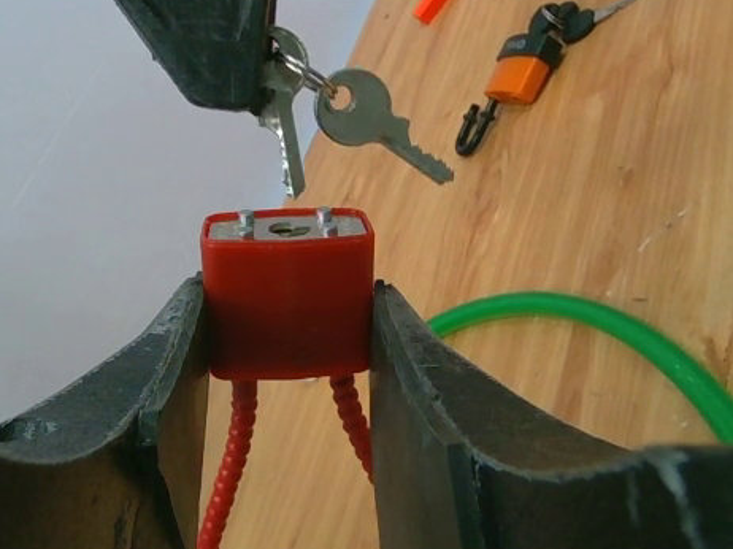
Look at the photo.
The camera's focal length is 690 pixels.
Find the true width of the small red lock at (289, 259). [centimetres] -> 3.2 cm
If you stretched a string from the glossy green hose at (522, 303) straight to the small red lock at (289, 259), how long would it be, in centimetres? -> 23.6 cm
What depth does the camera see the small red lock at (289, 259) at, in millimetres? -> 128 mm
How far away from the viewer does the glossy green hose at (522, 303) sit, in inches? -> 13.1 in
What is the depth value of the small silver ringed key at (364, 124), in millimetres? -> 134 mm
